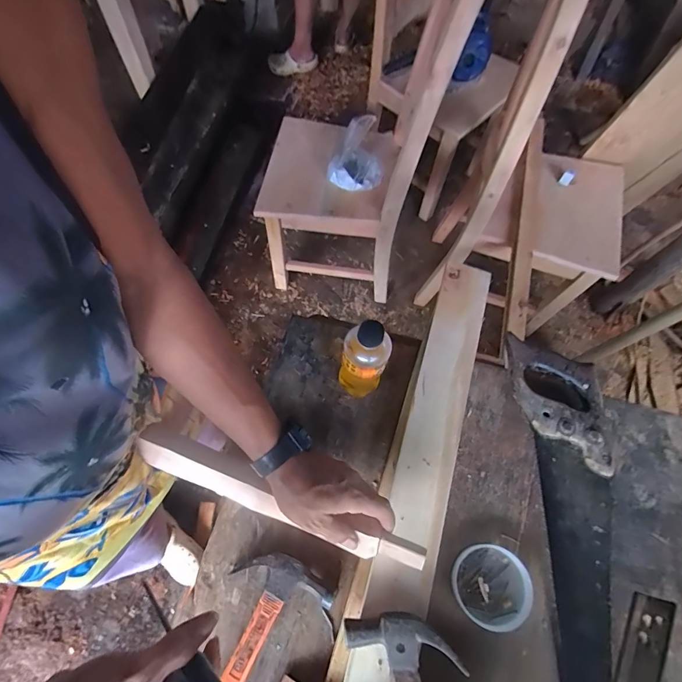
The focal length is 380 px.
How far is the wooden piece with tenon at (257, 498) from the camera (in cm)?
47.6
